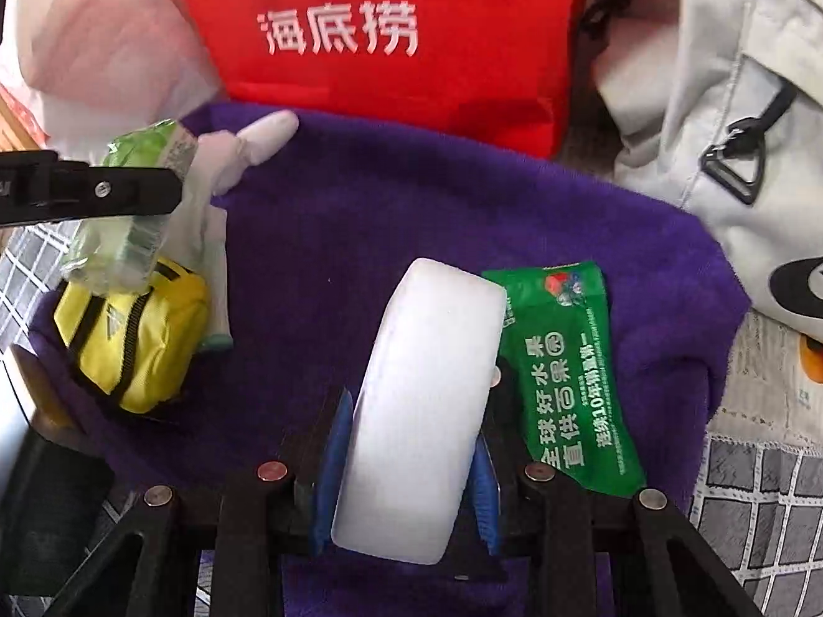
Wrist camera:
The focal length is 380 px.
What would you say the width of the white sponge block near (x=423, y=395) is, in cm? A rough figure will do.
3 centimeters
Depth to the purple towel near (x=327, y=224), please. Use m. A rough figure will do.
0.20 meters
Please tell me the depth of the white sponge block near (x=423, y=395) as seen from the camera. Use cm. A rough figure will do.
10 centimeters
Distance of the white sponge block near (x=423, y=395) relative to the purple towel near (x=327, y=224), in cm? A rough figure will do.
13 centimeters
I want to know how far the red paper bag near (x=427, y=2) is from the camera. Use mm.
126 millimeters
